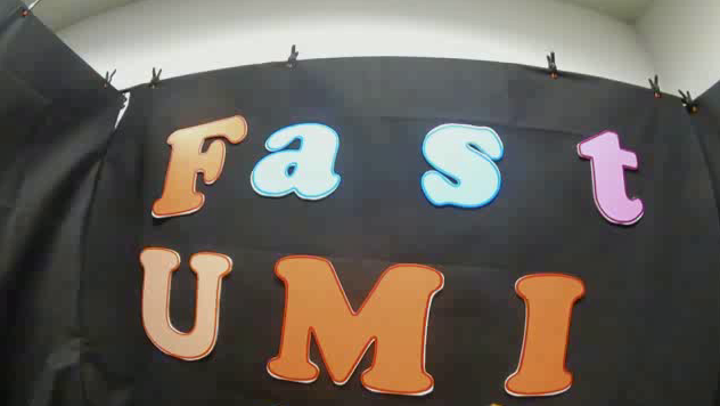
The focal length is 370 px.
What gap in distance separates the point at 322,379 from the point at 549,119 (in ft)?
3.21

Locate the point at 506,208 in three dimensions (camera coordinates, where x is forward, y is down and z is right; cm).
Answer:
(84.8, 0.6, 34.8)

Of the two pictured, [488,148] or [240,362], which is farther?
[488,148]

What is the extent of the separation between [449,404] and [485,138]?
2.472 feet

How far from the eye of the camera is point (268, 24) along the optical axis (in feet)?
5.18

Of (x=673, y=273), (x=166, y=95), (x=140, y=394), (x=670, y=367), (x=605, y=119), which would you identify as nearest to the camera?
(x=670, y=367)

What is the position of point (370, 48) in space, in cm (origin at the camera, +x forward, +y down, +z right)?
(141.2, -72.8, 3.0)

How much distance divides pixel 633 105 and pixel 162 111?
162.5cm

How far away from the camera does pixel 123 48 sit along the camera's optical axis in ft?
5.77

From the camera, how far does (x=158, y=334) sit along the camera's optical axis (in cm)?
86.6

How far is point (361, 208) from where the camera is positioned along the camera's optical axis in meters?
0.91

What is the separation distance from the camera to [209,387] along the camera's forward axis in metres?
0.78

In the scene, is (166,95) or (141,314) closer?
(141,314)

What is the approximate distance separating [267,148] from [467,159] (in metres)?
0.55

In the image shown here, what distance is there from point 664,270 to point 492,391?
576 millimetres

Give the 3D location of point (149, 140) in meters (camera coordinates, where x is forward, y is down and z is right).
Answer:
(1.180, -0.282, -0.750)

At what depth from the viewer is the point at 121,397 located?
827 mm

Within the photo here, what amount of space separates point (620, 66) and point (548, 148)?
3.149 ft

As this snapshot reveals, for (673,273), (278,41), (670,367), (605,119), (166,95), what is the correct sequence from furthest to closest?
(278,41), (166,95), (605,119), (673,273), (670,367)

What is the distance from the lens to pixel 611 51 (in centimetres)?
133.7

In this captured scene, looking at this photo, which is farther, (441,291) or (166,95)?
(166,95)

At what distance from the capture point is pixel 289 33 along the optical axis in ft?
4.99

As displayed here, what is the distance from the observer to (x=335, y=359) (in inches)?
29.62
